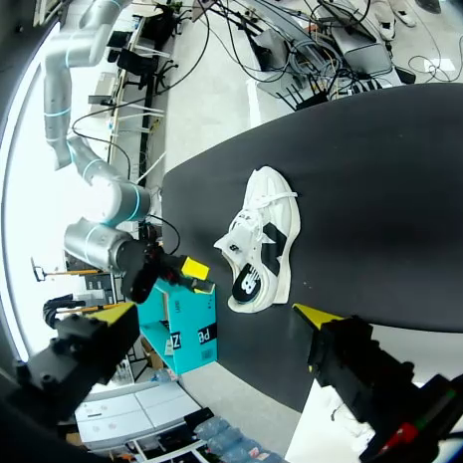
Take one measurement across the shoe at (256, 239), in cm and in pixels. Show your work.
Real size ~ 28.1 cm
Endpoints: (244, 312), (268, 167)
Size in the image = sqrt((268 - 244)**2 + (312 - 167)**2) = 147 px
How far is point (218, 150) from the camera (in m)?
0.57
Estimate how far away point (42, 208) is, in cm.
228.8
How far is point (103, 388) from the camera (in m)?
2.33
